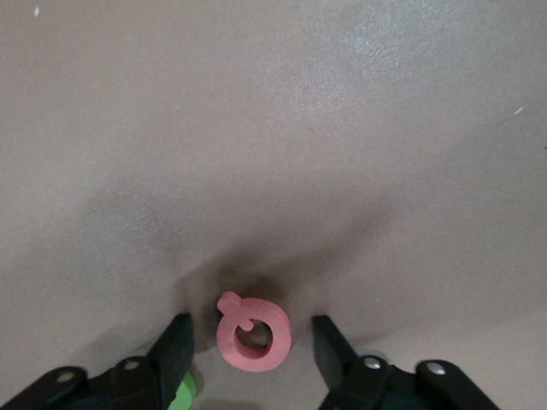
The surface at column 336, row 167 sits 0.137 metres from the camera.
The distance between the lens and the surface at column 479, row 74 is 0.127 metres.
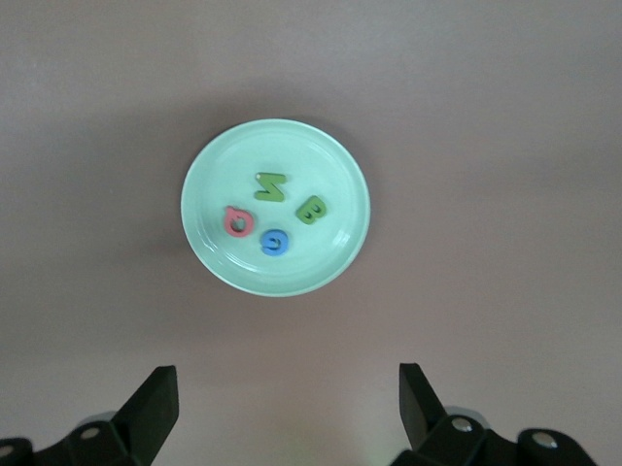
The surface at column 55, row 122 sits 0.376 metres from the camera.
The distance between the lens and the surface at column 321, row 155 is 0.400 metres.
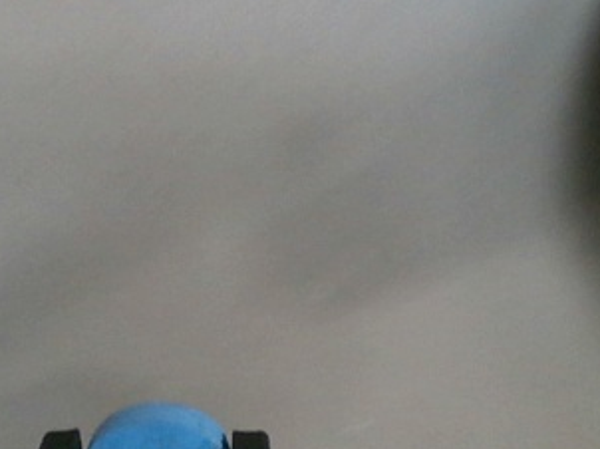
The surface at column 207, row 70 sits 0.213 metres from the camera.
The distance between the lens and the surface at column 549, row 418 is 0.253 metres.
